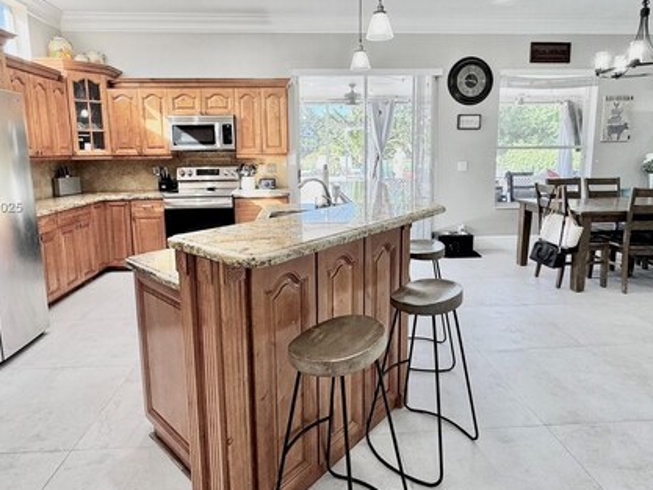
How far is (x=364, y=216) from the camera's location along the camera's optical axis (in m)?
1.71

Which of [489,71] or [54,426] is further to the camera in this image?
[489,71]

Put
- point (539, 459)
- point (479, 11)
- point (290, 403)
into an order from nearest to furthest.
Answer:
point (290, 403), point (539, 459), point (479, 11)

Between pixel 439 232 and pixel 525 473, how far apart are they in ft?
12.0

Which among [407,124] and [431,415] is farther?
[407,124]

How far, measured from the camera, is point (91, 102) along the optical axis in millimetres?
4279

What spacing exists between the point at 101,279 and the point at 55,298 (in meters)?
0.80

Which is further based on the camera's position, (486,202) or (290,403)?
(486,202)

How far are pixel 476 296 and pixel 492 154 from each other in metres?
2.30

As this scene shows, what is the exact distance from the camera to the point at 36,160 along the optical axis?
3.97 meters

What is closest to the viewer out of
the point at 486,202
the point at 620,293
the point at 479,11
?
the point at 620,293

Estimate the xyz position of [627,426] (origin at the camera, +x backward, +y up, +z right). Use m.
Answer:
(-2.06, -0.86, 1.45)

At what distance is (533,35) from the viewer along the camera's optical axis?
4851 mm

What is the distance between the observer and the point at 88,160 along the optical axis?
15.4 ft

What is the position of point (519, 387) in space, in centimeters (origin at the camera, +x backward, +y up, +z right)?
(-239, -79, 109)

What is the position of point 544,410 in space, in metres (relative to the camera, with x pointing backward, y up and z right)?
(-2.18, -0.84, 1.12)

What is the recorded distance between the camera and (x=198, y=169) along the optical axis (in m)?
4.67

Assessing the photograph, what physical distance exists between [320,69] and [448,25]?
5.45 ft

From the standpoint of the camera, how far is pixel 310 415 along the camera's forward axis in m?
1.65

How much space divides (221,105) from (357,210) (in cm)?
330

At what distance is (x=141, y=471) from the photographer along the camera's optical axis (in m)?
1.81

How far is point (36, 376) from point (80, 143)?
9.06 feet

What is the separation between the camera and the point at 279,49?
4685 mm
